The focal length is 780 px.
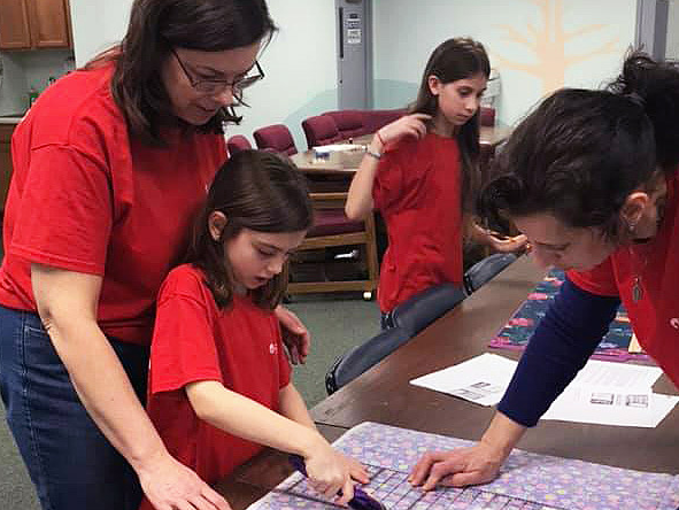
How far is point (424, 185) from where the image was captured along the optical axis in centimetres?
239

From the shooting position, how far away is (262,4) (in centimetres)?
111

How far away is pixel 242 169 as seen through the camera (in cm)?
130

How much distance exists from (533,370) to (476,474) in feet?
0.64

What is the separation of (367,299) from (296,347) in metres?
3.04

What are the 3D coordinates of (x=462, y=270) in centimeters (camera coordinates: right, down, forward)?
(39, 5, 251)

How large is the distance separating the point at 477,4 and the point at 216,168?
722 centimetres

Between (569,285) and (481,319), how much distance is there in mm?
792

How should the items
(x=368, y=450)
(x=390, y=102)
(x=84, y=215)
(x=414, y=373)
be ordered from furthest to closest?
(x=390, y=102)
(x=414, y=373)
(x=368, y=450)
(x=84, y=215)

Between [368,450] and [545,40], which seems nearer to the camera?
[368,450]

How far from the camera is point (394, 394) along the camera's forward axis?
155 cm

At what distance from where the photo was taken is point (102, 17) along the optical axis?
15.6 feet

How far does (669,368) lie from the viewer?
1.12 m

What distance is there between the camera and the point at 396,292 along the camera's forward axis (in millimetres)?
2413

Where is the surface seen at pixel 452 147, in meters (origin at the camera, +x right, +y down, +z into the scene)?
(0.35, -0.33, 2.42)

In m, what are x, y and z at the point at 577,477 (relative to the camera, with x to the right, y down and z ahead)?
(0.36, 0.34, 1.19)

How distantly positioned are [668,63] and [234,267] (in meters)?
0.72

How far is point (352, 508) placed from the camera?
43.2 inches

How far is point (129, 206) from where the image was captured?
115 centimetres

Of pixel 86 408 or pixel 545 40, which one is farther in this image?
pixel 545 40

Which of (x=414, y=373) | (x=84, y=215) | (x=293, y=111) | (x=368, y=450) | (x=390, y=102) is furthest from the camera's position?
(x=390, y=102)

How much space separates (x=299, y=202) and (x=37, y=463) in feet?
1.95

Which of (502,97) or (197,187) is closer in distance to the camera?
(197,187)
